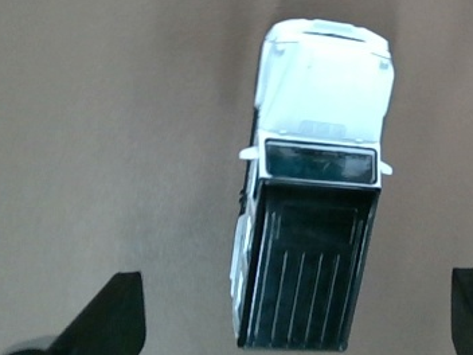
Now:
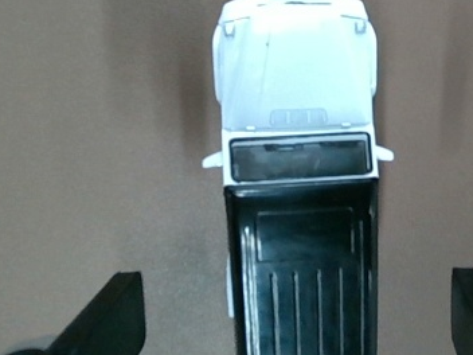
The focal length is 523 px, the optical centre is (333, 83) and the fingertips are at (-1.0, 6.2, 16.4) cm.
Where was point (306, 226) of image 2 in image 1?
[318, 218]
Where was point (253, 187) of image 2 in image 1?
[282, 181]
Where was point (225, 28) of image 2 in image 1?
[275, 47]
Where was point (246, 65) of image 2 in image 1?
[289, 80]
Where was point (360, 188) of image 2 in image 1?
[365, 195]
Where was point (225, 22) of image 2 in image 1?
[275, 41]
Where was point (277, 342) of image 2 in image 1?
[277, 304]
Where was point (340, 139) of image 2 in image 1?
[353, 151]
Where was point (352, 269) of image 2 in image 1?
[347, 256]
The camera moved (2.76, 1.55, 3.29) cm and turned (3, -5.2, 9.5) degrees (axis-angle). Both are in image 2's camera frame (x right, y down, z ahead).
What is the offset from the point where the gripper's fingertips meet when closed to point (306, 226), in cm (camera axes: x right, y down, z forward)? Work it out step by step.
Same point in image 1: (318, 218)
Lens distortion: small
Without the rotation = (318, 218) rotated by (-3, 5.2, -9.5) degrees = (391, 245)
Parallax in x = 391 - 306 = 85 px
Pixels from centre = 391 - 333 = 58 px
Depth = (focal length * move right - pixels from centre * move ahead) / parallax = (523 * 2.76 - 58 * 3.29) / 85 = (1443.48 - 190.82) / 85 = 1252.66 / 85 = 14.7 cm
Right of the camera = (x - centre x) * depth / focal length = (306 - 333) * 14.7 / 523 = -0.8 cm
Down from the camera = (y - centre y) * depth / focal length = (226 - 83) * 14.7 / 523 = 4.0 cm
Offset = (right, down, depth) - fingertips = (-0.8, 4.0, 14.7) - (-1.0, 6.2, 16.4) = (0.2, -2.2, -1.7) cm
Is that point where the fingertips would close? no
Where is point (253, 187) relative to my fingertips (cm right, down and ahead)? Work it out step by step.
Same point in image 1: (282, 181)
Lens distortion: small
Without the rotation = (282, 181) rotated by (-3, 5.2, -9.5) degrees = (348, 212)
Parallax in x = 348 - 253 = 95 px
Pixels from centre = 348 - 333 = 15 px
Depth = (focal length * move right - pixels from centre * move ahead) / parallax = (523 * 2.76 - 15 * 3.29) / 95 = (1443.48 - 49.35) / 95 = 1394.13 / 95 = 14.7 cm
Right of the camera = (x - centre x) * depth / focal length = (253 - 333) * 14.7 / 523 = -2.2 cm
Down from the camera = (y - centre y) * depth / focal length = (187 - 83) * 14.7 / 523 = 2.9 cm
Offset = (right, down, depth) - fingertips = (-2.2, 2.9, 14.7) - (-1.0, 6.2, 16.4) = (-1.2, -3.3, -1.7) cm
Is that point where the fingertips would close? no
